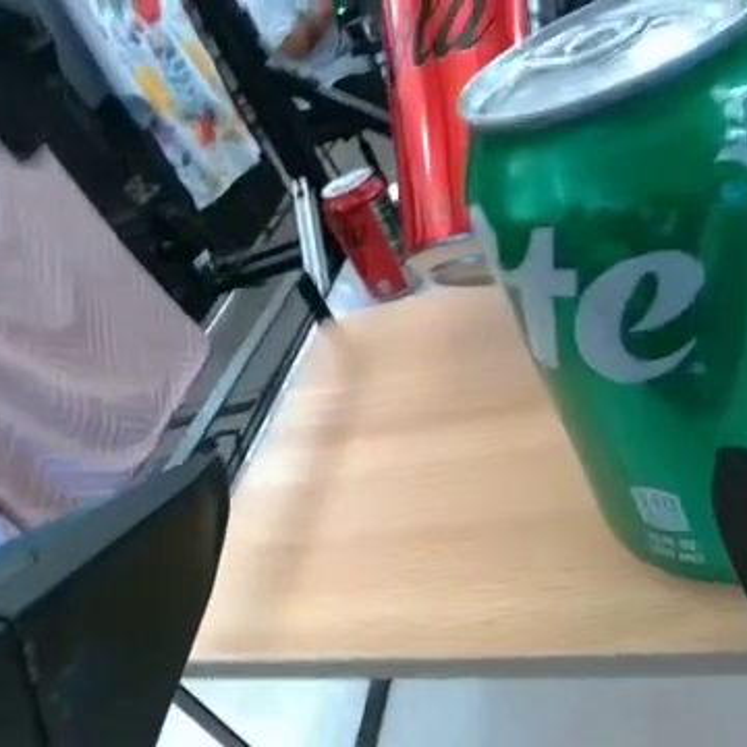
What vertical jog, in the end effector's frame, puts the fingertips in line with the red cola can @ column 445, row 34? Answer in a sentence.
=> Aligning the fingers with the red cola can @ column 445, row 34, as seen in the wrist camera, takes a vertical move of 3 in up.
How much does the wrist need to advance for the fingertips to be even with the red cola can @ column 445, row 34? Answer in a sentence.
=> For the fingertips to be even with the red cola can @ column 445, row 34, the arm must advance 6 in.
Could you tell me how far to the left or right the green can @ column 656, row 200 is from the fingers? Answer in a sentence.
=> The arm's lateral step to align the jaws with the green can @ column 656, row 200 is 1 in right.
